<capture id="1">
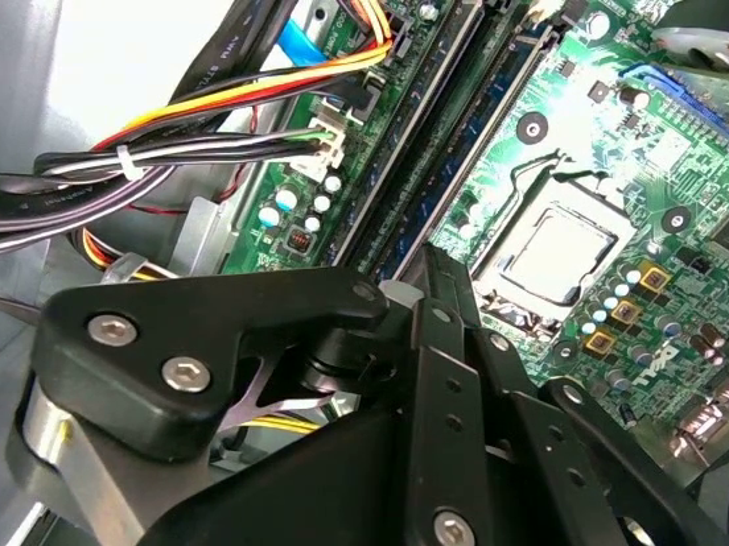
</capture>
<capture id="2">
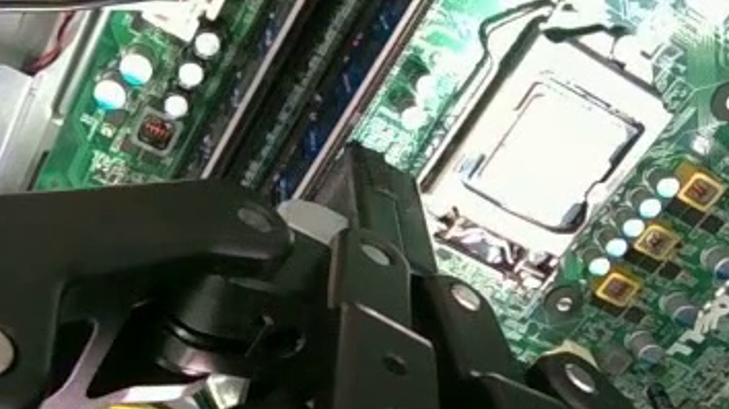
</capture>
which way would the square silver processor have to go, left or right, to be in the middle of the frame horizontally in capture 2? Left
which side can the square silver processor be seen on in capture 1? Right
